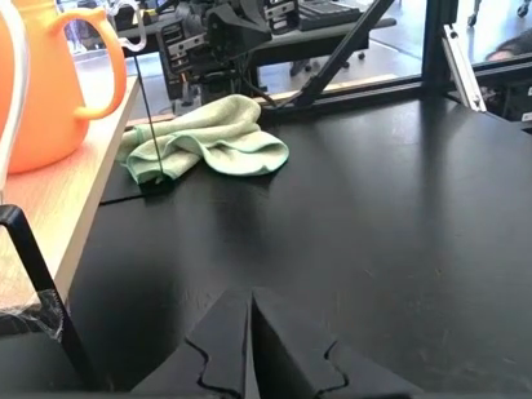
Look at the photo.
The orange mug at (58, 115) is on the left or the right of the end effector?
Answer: Left
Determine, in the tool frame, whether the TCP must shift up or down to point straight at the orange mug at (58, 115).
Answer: Up
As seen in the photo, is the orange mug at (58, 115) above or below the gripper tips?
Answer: Above
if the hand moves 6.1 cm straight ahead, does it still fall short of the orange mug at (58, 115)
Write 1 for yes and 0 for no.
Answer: 1
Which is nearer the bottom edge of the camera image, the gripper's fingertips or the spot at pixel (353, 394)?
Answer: The spot at pixel (353, 394)
